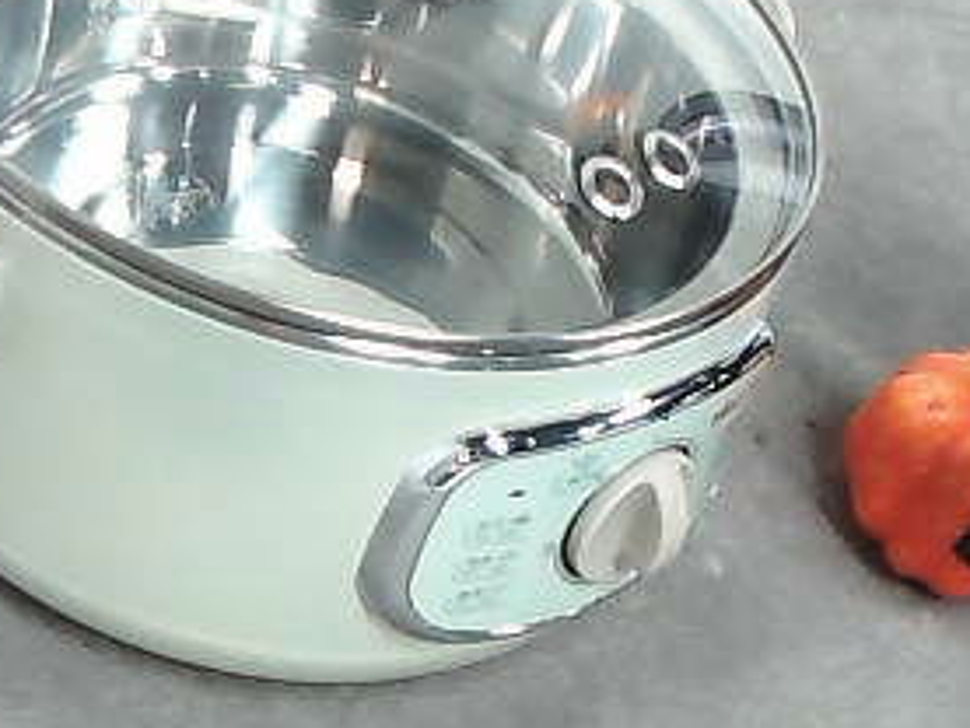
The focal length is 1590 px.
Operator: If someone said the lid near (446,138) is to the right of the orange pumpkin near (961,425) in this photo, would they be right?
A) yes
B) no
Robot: B) no
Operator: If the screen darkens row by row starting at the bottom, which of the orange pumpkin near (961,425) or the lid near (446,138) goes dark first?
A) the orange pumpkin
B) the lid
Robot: A) the orange pumpkin
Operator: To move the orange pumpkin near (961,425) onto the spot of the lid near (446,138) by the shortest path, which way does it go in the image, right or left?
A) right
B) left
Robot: B) left
